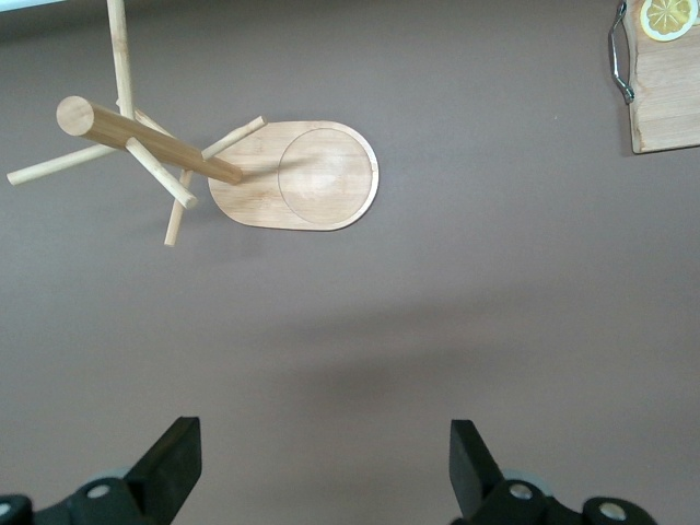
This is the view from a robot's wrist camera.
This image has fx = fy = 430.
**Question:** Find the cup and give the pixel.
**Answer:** no cup visible

**Question:** How far off is the rack at <153, 139> from whoever took this picture (inches)? Just the number.
**Answer:** 13.0

**Question:** Give me the direct distance from the spot at <675, 150> to the spot at <156, 220>. Report lengths in inches. Just the number.
**Answer:** 26.0

